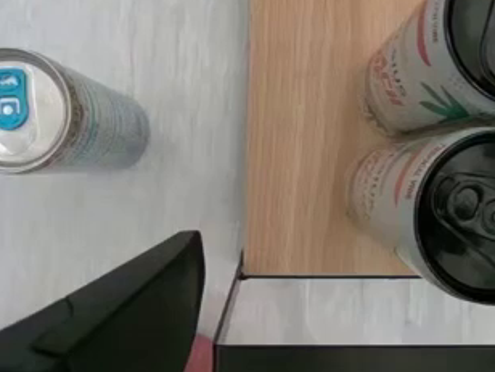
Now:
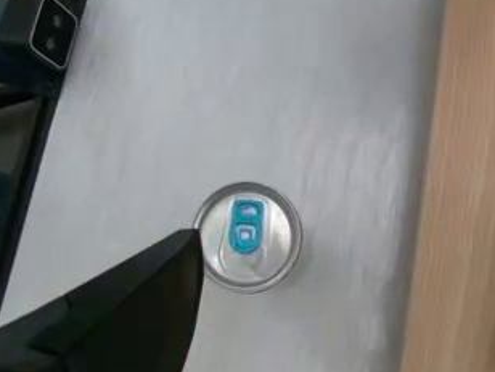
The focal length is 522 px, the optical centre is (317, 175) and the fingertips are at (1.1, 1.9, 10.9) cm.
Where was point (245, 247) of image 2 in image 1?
[10, 122]
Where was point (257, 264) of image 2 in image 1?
[31, 140]
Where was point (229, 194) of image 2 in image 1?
out of view
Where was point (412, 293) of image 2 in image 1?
[246, 159]
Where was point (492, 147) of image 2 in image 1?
out of view
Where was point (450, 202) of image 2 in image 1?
[277, 61]
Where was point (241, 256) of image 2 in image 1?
[8, 133]
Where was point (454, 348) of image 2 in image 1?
[294, 206]
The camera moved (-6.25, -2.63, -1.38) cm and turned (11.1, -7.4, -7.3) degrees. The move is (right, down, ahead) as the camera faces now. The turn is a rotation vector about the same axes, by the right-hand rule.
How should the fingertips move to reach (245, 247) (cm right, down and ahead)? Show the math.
Same point in image 1: (10, 122)
Lens distortion: small
With the camera's turn undone = (10, 122) rotated by (-11.1, 7.4, 7.3) degrees = (99, 192)
Parallax in x = 99 - 245 = -146 px
Pixels from centre = 99 - 317 = -218 px
Depth = (focal length * move right - pixels from centre * move ahead) / parallax = (522 * (-6.25) - (-218) * (-1.38)) / (-146) = (-3262.5 - 300.84) / (-146) = -3563.34 / (-146) = 24.4 cm
Right of the camera = (x - centre x) * depth / focal length = (245 - 317) * 24.4 / 522 = -3.4 cm
Down from the camera = (y - centre y) * depth / focal length = (247 - 175) * 24.4 / 522 = 3.4 cm
Offset = (right, down, depth) - fingertips = (-3.4, 3.4, 24.4) - (1.1, 1.9, 10.9) = (-4.5, 1.5, 13.5) cm
Between the fingers? no
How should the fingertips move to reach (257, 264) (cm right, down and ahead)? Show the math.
Same point in image 1: (31, 140)
Lens distortion: small
With the camera's turn undone = (31, 140) rotated by (-11.1, 7.4, 7.3) degrees = (113, 210)
Parallax in x = 113 - 257 = -144 px
Pixels from centre = 113 - 317 = -204 px
Depth = (focal length * move right - pixels from centre * move ahead) / parallax = (522 * (-6.25) - (-204) * (-1.38)) / (-144) = (-3262.5 - 281.52) / (-144) = -3544.02 / (-144) = 24.6 cm
Right of the camera = (x - centre x) * depth / focal length = (257 - 317) * 24.6 / 522 = -2.8 cm
Down from the camera = (y - centre y) * depth / focal length = (264 - 175) * 24.6 / 522 = 4.2 cm
Offset = (right, down, depth) - fingertips = (-2.8, 4.2, 24.6) - (1.1, 1.9, 10.9) = (-3.9, 2.3, 13.7) cm
Between the fingers? no
